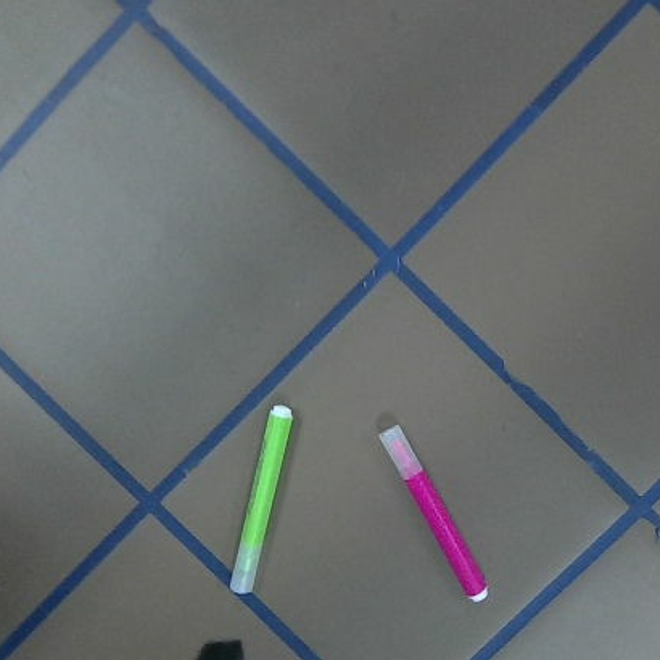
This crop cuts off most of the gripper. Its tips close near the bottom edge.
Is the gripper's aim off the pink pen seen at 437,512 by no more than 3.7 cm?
No
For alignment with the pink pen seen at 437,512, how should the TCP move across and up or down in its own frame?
0.5 cm to the right, then 6.6 cm down
